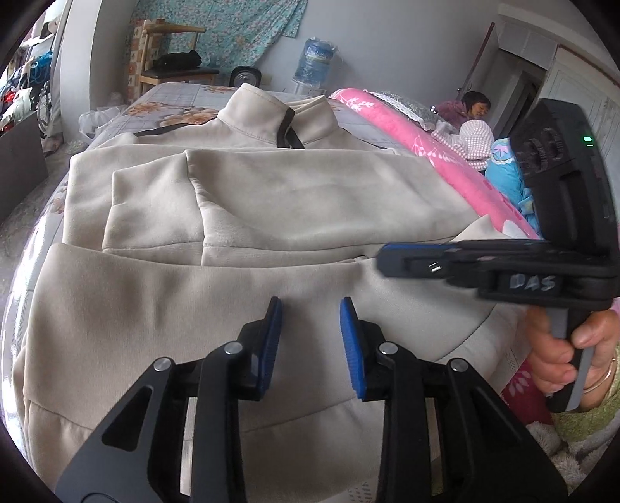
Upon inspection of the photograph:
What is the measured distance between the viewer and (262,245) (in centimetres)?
13.7

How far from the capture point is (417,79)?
6.020 ft

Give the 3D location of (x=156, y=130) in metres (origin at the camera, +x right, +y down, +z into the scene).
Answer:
(-0.190, -0.142, 0.221)

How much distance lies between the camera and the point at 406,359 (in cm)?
6.9

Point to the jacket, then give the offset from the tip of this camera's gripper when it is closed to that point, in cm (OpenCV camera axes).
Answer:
(271, 201), offset (-3.3, -7.2, 6.3)

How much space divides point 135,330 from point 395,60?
255.8 cm

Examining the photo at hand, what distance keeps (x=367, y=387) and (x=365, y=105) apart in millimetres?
812

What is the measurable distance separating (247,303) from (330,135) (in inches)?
11.32

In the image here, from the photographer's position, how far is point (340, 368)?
4.24 inches

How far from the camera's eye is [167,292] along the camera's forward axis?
0.103 meters

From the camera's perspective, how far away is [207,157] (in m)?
0.186

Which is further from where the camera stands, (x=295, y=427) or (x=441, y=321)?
(x=441, y=321)

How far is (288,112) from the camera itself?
0.274 meters

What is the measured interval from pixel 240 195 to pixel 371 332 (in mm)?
147

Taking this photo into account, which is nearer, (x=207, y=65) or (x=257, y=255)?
(x=257, y=255)

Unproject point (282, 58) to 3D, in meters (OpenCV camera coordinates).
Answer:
(-0.237, -1.528, 1.481)

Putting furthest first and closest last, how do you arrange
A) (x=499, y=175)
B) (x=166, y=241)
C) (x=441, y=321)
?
1. (x=499, y=175)
2. (x=441, y=321)
3. (x=166, y=241)

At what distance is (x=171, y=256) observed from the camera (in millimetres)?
113
